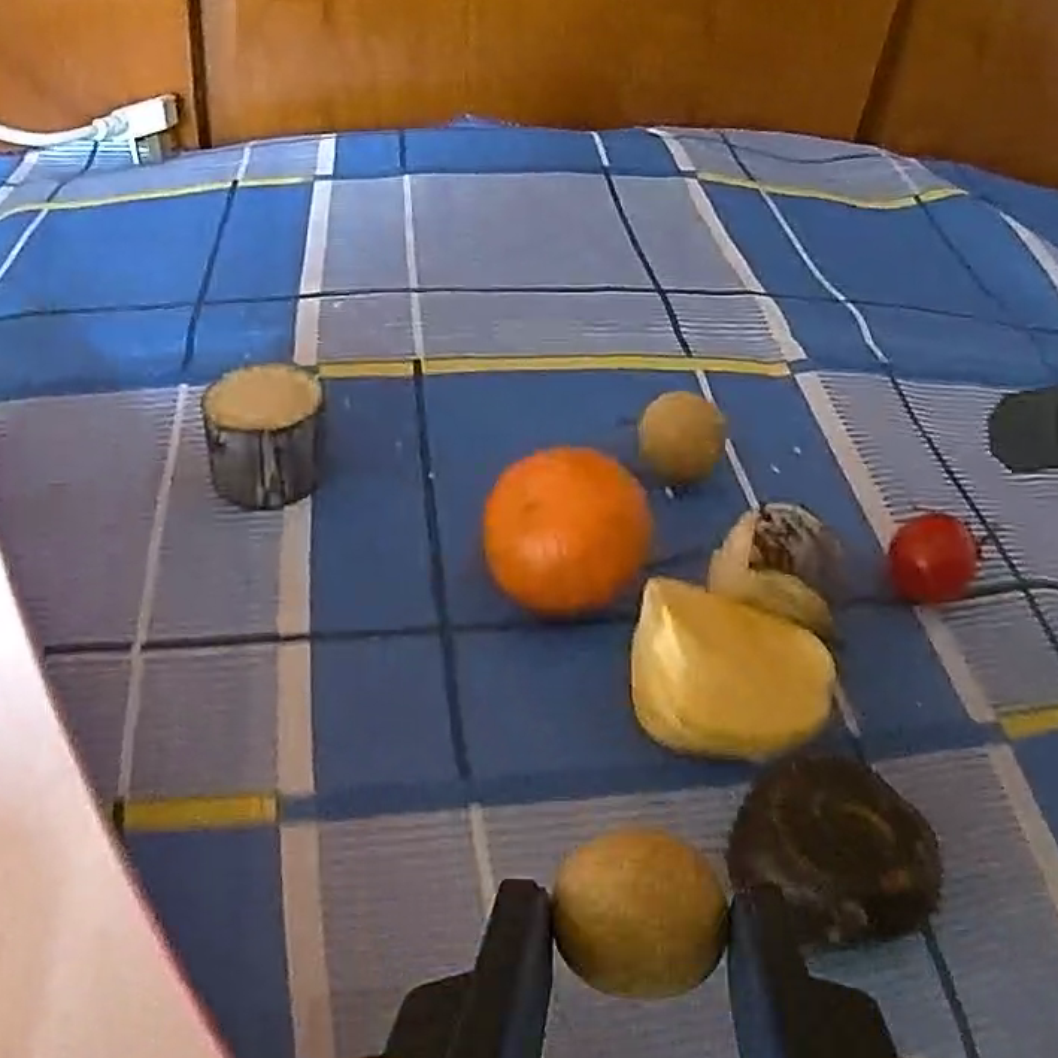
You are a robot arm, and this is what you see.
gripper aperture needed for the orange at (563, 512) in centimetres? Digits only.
4.0
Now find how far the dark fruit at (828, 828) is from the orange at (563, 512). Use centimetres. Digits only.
9.3
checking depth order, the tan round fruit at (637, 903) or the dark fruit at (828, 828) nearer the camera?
tan round fruit
